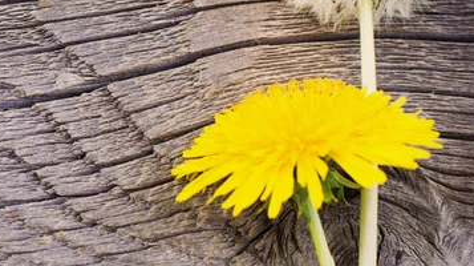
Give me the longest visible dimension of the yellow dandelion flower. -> 48 millimeters
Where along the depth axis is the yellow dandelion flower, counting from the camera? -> 180 millimeters
